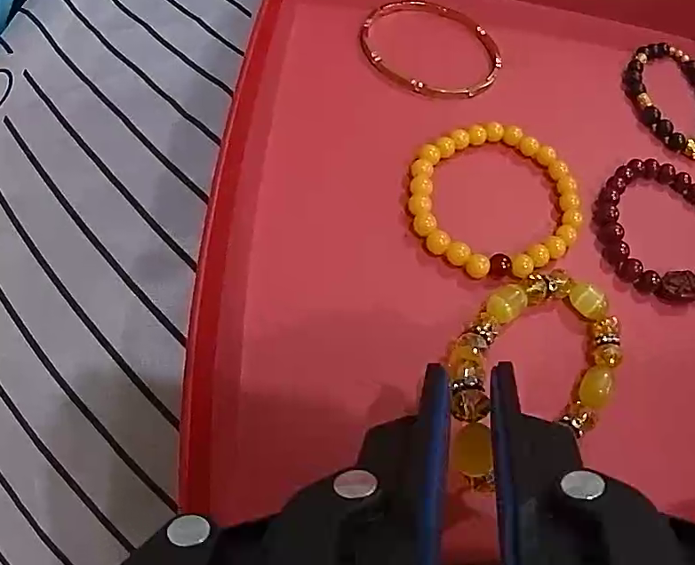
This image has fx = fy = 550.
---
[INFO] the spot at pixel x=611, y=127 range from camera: 202 mm.
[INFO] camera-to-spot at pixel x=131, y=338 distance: 156 mm.
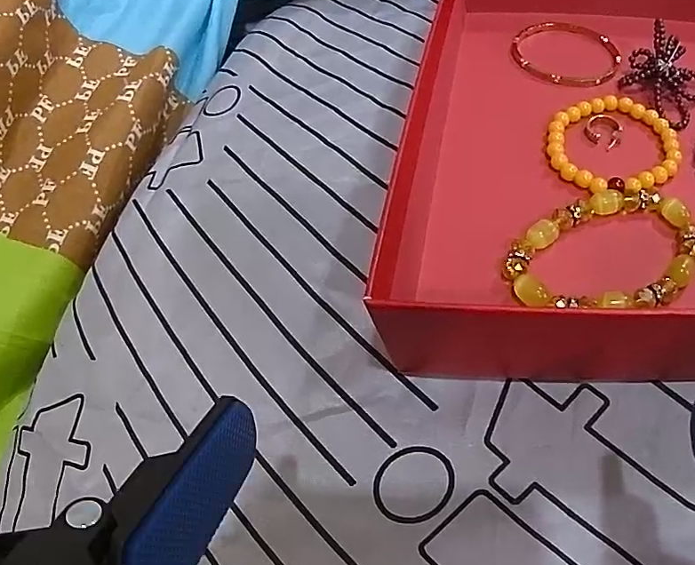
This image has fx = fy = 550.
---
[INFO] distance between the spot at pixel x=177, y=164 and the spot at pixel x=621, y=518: 262 mm.
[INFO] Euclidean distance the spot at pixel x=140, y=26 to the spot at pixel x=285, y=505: 309 mm.
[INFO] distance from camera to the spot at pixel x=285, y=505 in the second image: 173 mm.
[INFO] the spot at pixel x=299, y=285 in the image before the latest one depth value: 164 mm.
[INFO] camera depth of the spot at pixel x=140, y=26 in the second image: 323 mm.
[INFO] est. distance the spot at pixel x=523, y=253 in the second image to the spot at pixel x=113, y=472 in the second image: 181 mm.
